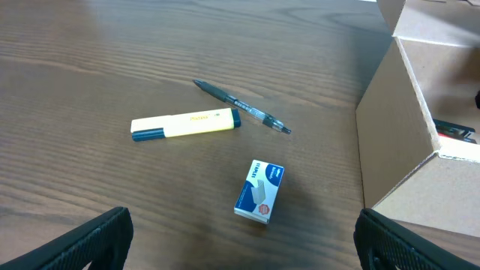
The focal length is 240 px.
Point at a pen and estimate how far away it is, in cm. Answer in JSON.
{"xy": [268, 120], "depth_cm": 27.9}
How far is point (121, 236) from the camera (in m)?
0.089
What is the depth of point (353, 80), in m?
0.338
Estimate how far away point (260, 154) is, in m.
0.257
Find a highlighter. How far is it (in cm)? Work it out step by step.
Pixel: (215, 120)
Edges: (130, 131), (239, 117)
Span in the image = sqrt((239 - 130)**2 + (131 - 117)**2) = 110 px
Actual span ~ 11.6 cm
Distance from the camera = focal length * actual span / span in the image = 240 * 11.6 / 110 = 25.3 cm
